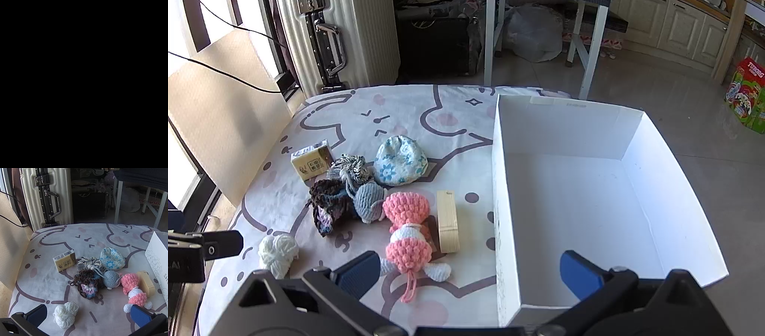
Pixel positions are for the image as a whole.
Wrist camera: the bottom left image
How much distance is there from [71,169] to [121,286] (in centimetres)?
133.0

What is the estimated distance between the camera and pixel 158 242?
0.38 m

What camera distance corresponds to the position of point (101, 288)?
375mm

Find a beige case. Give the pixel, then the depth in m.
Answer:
(146, 283), 0.337 m

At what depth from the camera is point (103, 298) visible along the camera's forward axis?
350 mm

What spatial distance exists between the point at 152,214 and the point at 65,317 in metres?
1.39

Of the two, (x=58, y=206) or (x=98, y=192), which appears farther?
(x=98, y=192)

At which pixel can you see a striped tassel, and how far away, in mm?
(89,262), 413 mm

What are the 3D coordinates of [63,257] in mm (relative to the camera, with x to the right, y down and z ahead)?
(-66, 18, 411)

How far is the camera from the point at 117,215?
91.0cm

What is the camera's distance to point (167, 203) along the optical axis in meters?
1.48

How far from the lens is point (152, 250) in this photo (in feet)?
1.40

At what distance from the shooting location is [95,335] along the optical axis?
0.881ft

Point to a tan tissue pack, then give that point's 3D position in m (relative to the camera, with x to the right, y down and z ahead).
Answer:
(64, 260), at (-0.065, 0.028, 0.417)

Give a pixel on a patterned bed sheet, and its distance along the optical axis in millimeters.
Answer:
(48, 281), 401 millimeters

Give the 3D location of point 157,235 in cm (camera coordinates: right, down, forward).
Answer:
(25.5, -6.8, 39.0)

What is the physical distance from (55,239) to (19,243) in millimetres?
171

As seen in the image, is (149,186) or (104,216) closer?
(149,186)

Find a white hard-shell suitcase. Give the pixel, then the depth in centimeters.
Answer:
(46, 193), 54.6 centimeters

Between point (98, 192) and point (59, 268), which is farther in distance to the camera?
point (98, 192)

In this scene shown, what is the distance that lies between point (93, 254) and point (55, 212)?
317mm

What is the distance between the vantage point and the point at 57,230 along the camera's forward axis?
62.5 centimetres

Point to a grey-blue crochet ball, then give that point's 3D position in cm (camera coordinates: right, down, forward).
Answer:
(111, 278), at (7.8, 7.4, 34.4)
